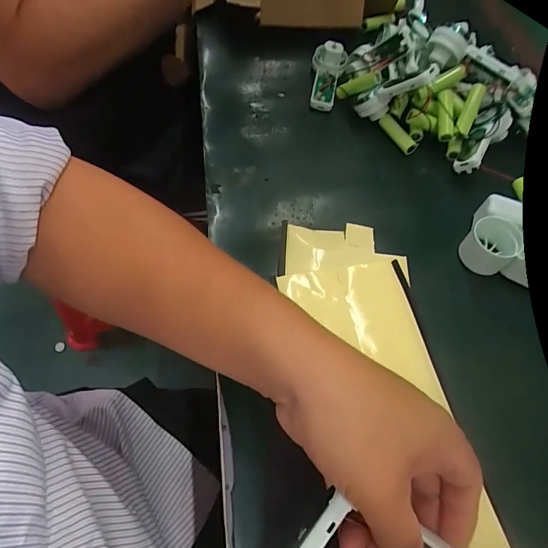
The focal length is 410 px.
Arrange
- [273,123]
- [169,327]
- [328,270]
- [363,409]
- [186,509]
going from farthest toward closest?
1. [273,123]
2. [186,509]
3. [328,270]
4. [169,327]
5. [363,409]

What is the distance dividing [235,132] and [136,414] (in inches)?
11.72

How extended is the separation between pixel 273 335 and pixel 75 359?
1.008 m

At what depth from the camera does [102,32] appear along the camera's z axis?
0.360 metres

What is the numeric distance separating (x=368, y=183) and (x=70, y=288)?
0.283 meters

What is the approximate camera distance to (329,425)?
18.9cm

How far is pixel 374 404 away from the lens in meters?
0.189

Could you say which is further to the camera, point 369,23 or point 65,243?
point 369,23

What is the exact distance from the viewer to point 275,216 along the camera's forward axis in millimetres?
365

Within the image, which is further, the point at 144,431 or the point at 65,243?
the point at 144,431

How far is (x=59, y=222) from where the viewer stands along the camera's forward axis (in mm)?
257

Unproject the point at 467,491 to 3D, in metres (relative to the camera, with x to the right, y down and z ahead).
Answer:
(0.105, 0.118, 0.220)

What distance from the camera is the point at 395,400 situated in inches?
7.70

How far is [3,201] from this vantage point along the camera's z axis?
0.213m

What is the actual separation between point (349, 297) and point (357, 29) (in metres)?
0.375

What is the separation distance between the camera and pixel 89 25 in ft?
1.163

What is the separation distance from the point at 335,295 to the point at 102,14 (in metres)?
0.306

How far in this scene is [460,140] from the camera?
40.6cm

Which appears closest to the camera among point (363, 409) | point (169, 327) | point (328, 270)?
point (363, 409)

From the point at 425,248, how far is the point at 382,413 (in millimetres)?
210

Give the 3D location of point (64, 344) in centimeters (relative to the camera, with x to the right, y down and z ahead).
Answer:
(-53.5, 18.0, 103.5)

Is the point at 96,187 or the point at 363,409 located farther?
the point at 96,187

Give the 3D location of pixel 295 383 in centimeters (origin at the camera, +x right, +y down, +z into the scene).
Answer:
(1.0, 5.3, 19.4)
